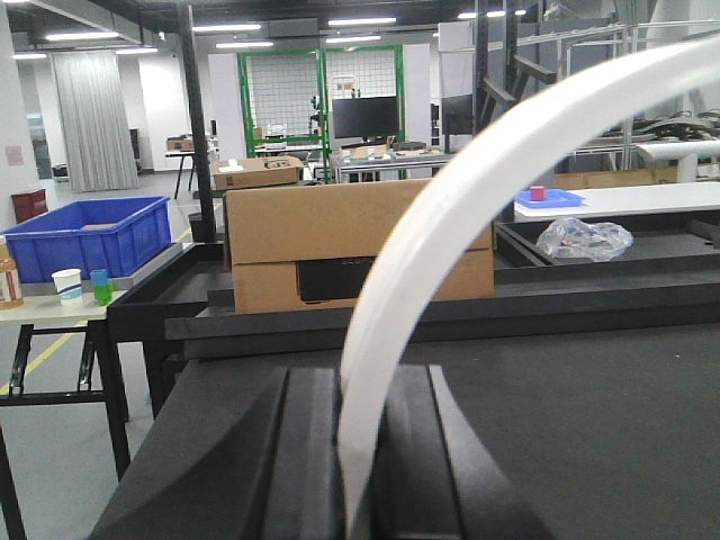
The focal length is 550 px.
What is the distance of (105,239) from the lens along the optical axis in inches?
59.57

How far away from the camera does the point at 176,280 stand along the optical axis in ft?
5.51

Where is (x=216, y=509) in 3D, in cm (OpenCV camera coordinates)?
(-1.6, 3.2, 6.8)

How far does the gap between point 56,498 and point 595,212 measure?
2.12 metres

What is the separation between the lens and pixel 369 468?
0.08 meters

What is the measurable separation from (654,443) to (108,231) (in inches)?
52.67

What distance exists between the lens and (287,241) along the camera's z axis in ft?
3.16

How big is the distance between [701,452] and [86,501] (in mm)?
1712

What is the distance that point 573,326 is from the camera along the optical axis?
996 mm

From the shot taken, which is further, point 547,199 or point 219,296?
point 547,199

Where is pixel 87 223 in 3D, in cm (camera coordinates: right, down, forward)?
(-86.6, -7.1, 185.6)

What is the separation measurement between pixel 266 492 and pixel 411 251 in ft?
0.12

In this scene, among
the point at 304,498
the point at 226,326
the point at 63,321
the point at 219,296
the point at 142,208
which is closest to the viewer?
the point at 304,498

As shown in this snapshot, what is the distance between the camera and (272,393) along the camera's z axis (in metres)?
0.10

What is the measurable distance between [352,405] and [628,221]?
2.14 metres

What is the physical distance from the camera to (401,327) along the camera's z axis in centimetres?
8.1

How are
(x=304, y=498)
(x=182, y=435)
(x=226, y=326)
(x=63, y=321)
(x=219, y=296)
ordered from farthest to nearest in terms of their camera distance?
(x=63, y=321)
(x=219, y=296)
(x=226, y=326)
(x=182, y=435)
(x=304, y=498)

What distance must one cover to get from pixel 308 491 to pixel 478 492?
0.073 ft

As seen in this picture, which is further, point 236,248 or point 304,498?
point 236,248

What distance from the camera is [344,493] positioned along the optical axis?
7.9cm

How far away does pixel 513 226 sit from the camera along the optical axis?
1953 mm

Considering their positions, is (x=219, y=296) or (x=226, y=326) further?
(x=219, y=296)

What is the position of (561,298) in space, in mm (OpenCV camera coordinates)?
(373, 95, 971)
